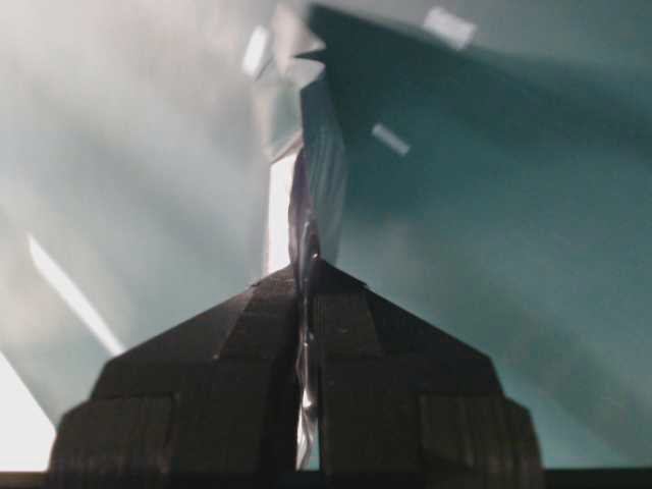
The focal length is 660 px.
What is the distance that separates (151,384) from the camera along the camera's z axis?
84 millimetres

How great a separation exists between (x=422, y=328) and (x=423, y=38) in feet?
0.549

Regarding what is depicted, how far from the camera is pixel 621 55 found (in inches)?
7.99

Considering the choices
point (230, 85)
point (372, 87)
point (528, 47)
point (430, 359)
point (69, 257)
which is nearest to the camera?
point (430, 359)

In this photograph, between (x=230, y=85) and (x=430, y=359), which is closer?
(x=430, y=359)

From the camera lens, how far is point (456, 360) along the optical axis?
8.9 cm

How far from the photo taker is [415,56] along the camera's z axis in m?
0.245

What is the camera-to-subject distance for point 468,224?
24.4 cm

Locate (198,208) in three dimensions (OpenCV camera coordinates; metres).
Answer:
(-0.061, -0.023, 0.330)

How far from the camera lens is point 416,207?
10.07 inches

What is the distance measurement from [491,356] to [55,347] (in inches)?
11.81

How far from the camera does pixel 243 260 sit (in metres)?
0.316

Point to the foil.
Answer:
(305, 218)

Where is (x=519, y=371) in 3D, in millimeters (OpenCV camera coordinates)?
(72, 43, 243)

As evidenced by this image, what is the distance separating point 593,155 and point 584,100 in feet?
0.059

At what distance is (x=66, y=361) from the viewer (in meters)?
0.425

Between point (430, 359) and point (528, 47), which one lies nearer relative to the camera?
point (430, 359)

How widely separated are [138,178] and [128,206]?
0.059 feet
